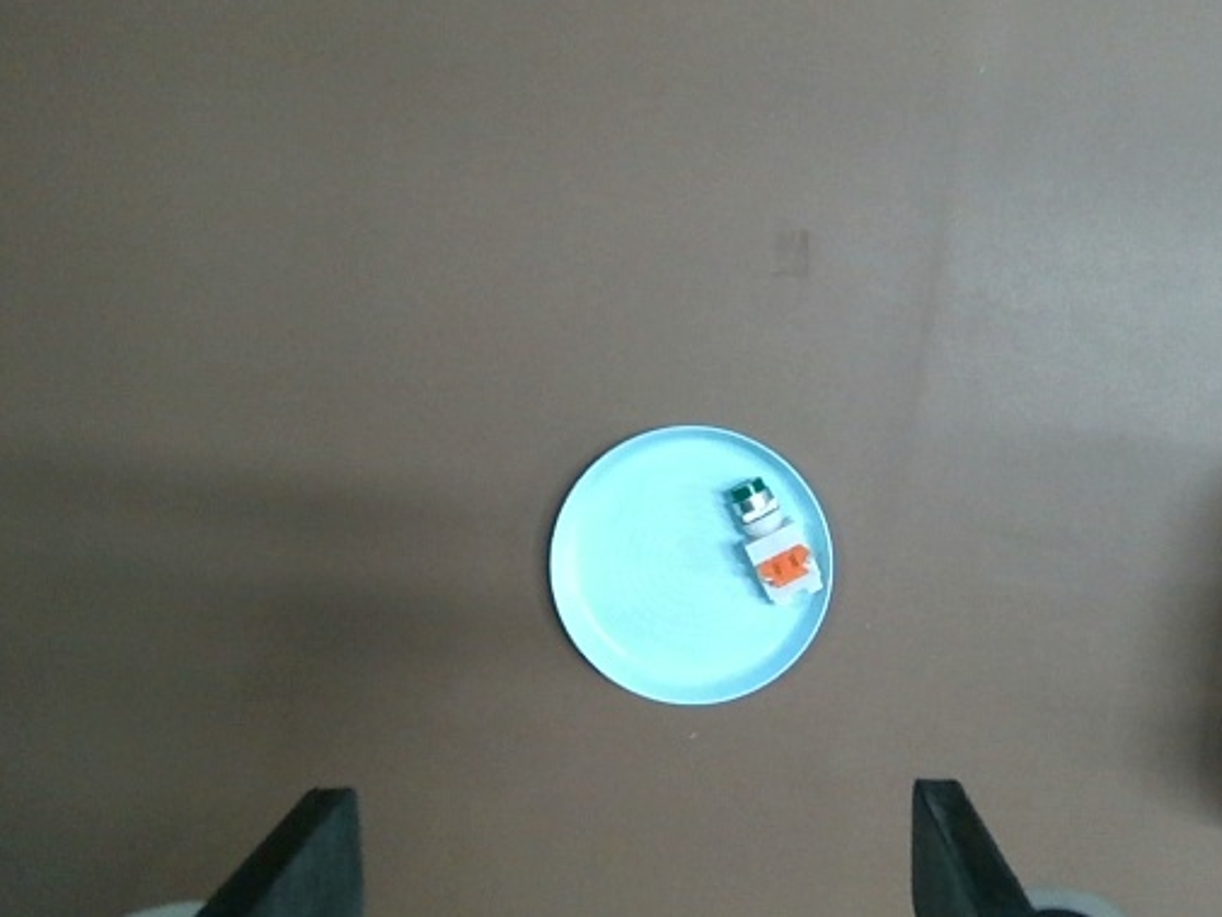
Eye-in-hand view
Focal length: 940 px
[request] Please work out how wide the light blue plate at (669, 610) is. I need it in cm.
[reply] 18.6
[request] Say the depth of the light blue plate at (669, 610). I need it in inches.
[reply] 24.7
